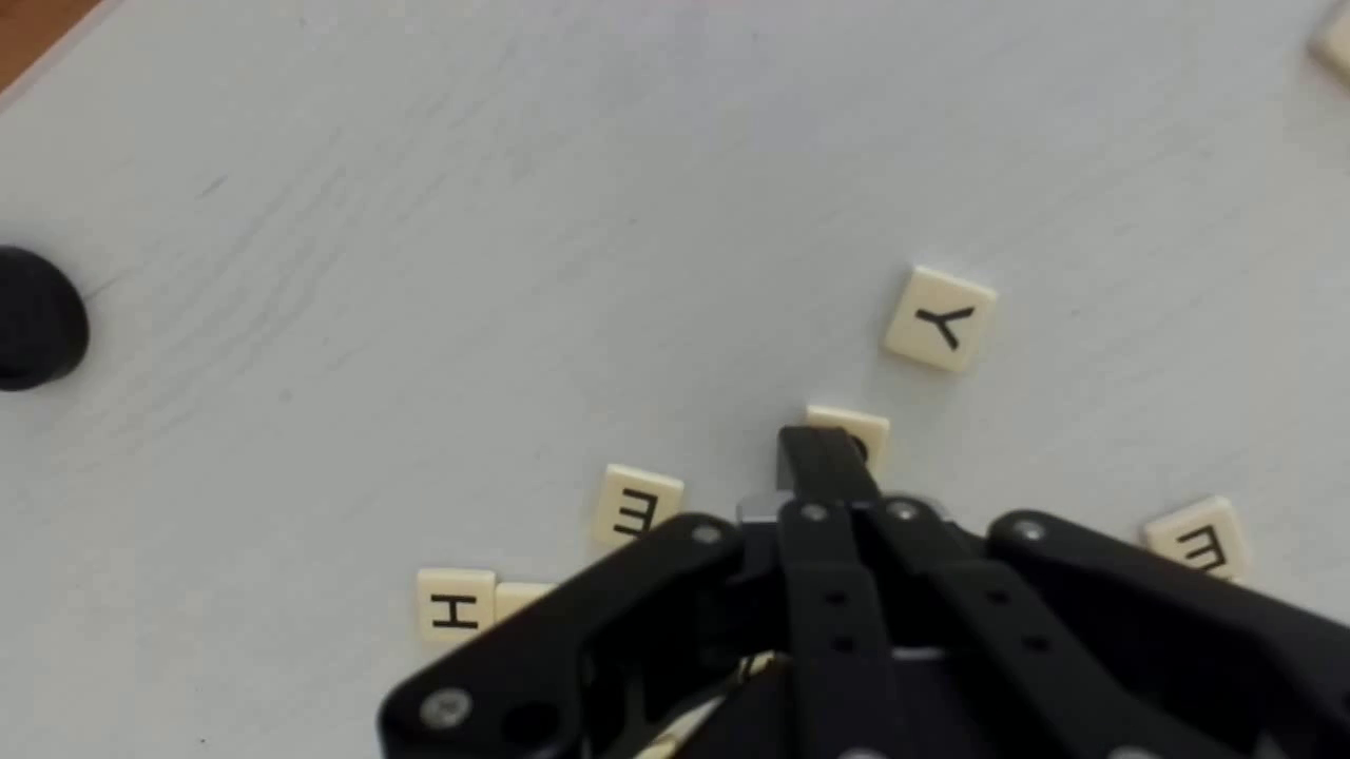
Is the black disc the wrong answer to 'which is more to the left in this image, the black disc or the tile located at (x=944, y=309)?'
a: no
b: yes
a: no
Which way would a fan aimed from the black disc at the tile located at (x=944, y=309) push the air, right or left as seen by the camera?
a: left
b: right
b: right
